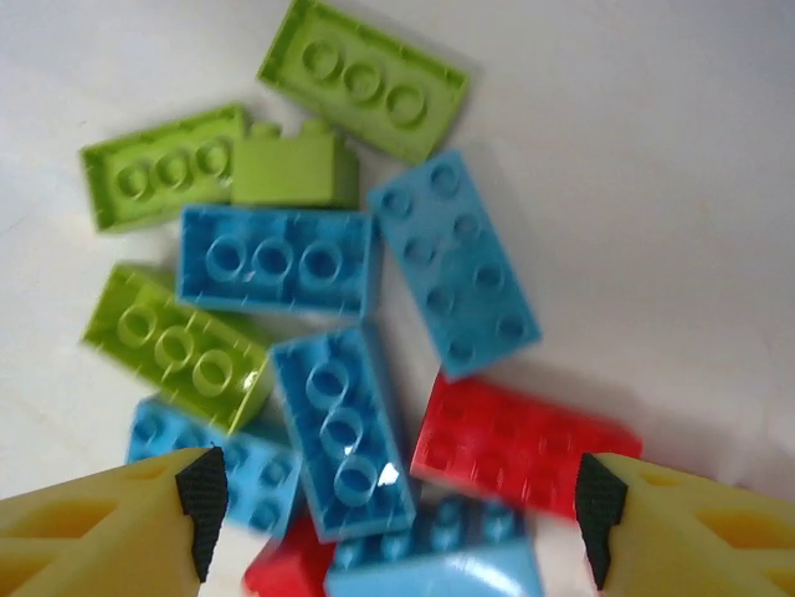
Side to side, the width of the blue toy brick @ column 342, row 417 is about 3.4 cm.
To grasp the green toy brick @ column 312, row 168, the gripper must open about 2.0 cm.
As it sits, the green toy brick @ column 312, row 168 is 3.1 cm tall.
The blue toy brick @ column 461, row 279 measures 3.0 cm across.
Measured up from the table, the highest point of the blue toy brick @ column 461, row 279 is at 2.1 cm.
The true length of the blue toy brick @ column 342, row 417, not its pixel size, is 6.5 cm.
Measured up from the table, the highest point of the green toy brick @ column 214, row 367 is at 2.2 cm.
